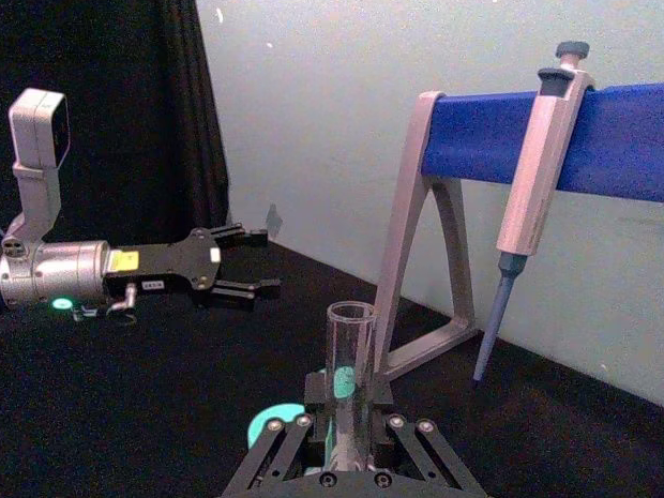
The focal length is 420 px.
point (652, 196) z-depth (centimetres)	24.3
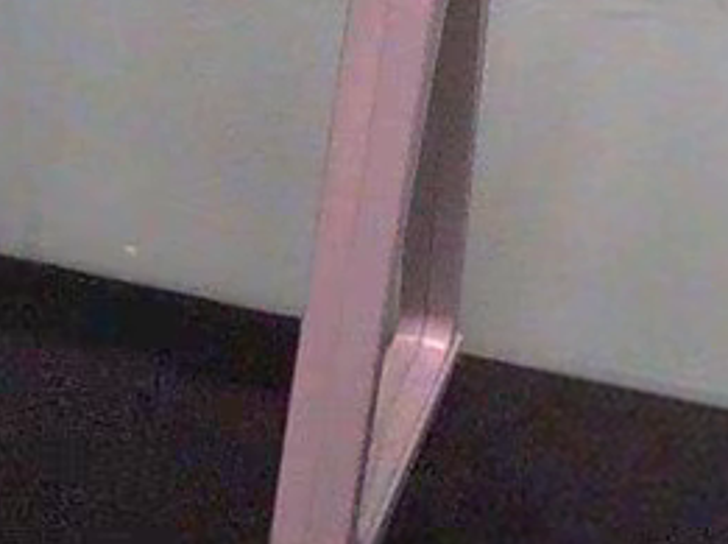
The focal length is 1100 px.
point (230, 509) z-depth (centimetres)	33.8
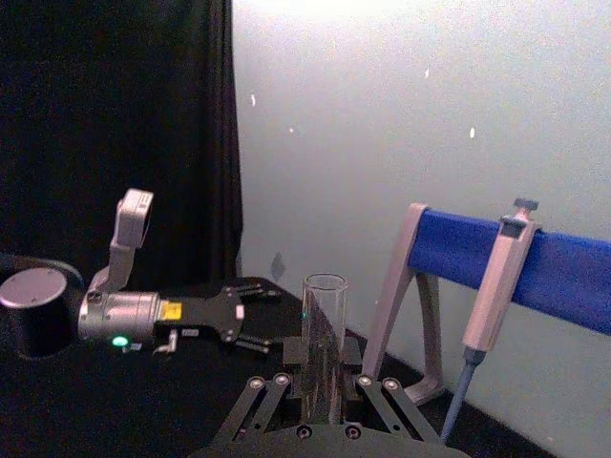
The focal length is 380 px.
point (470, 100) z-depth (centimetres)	48.1
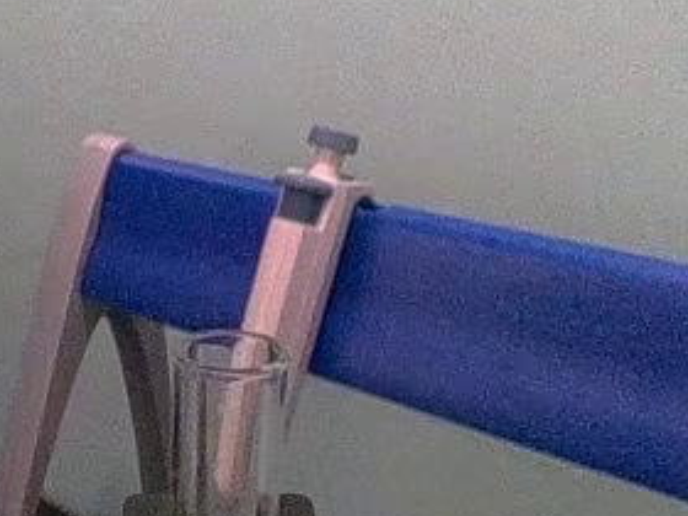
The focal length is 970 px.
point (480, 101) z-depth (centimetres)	45.0
